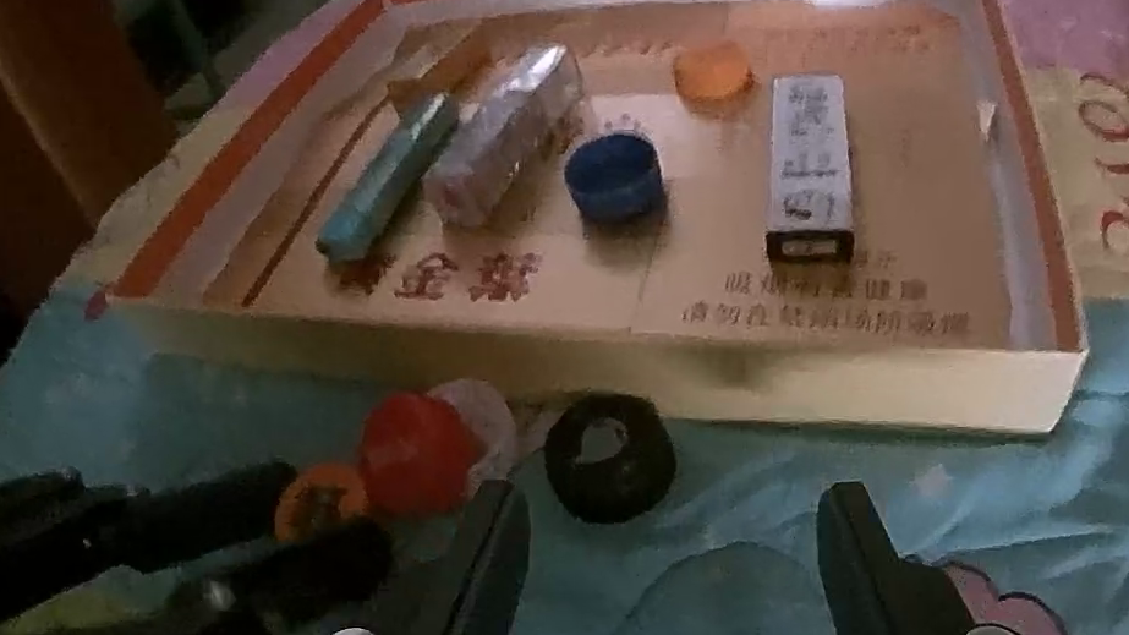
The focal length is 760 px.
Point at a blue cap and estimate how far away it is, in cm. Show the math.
Position in the image: (614, 180)
Endpoints: (569, 189), (659, 167)
Apparent span = √((659 − 569)² + (189 − 167)²) = 93 px
Physical span ≈ 2.9 cm
Distance = focal length × physical span / apparent span = 760 × 2.9 / 93 = 23.7 cm
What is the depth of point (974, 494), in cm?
15.8
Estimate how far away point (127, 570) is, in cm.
17.5
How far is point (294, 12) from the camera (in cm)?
231.3
